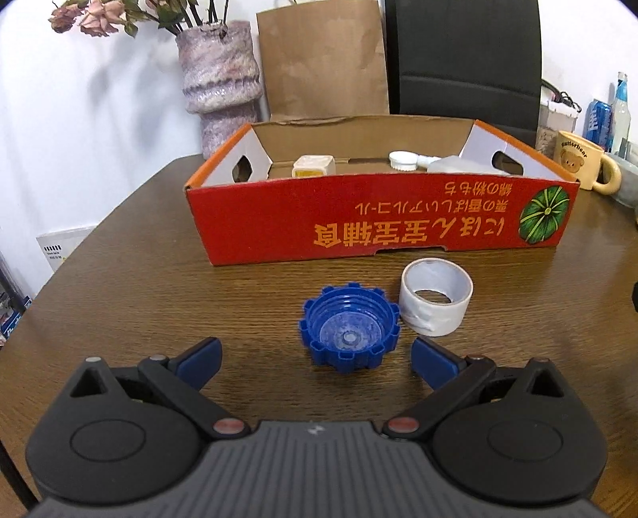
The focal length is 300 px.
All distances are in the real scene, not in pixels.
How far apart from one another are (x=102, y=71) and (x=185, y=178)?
16.82 inches

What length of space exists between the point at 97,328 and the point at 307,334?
0.595 feet

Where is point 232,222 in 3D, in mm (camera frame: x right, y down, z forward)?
(-63, -32, 212)

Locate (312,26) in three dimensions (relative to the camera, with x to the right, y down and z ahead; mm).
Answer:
(-9, -396, 373)

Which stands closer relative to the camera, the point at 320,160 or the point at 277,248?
the point at 277,248

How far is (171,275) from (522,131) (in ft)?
1.835

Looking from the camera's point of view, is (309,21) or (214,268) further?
(309,21)

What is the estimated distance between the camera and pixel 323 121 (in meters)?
0.377

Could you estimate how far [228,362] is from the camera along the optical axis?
0.550ft

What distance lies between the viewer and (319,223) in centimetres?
21.3

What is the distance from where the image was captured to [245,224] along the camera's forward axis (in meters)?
0.213

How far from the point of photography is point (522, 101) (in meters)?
0.353

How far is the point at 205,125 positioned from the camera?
44.3 centimetres

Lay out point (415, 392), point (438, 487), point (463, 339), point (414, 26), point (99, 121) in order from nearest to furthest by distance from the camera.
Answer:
point (438, 487) → point (415, 392) → point (463, 339) → point (414, 26) → point (99, 121)

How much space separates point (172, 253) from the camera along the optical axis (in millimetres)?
266

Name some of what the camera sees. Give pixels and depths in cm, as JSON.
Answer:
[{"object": "red cardboard box", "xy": [379, 222], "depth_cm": 21.3}, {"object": "wood-grain worktop", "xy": [139, 302], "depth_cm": 21.4}, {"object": "ridged blue plastic cap", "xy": [350, 327], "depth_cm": 16.7}]

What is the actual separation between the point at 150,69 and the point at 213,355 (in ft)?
2.128

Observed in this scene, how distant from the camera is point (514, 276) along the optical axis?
20.4 cm
